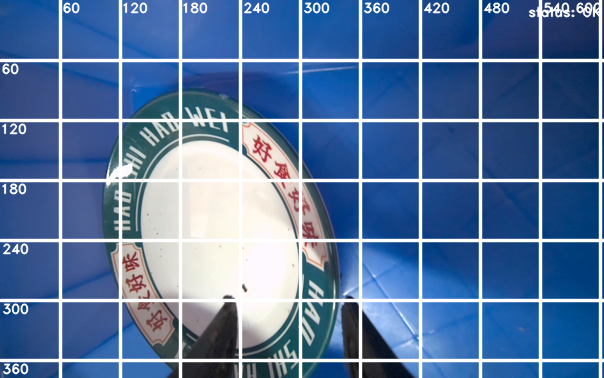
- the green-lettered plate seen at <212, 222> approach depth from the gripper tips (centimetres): 6.3
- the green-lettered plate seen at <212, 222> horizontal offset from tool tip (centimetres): left 5.4
